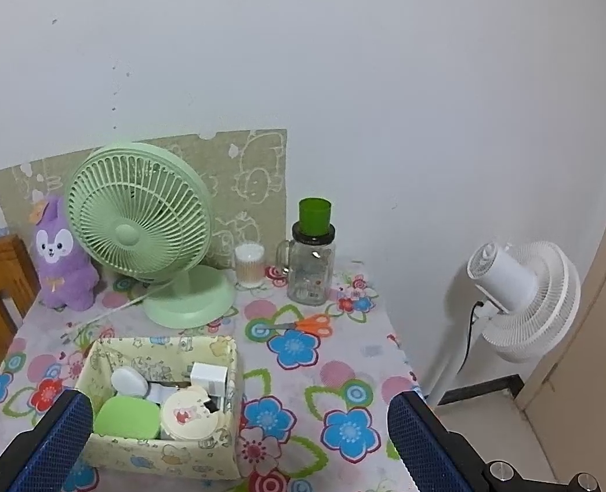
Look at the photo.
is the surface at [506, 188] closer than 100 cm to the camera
yes
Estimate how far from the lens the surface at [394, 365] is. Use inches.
21.0 in
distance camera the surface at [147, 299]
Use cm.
61.3 cm
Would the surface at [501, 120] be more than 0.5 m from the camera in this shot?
yes
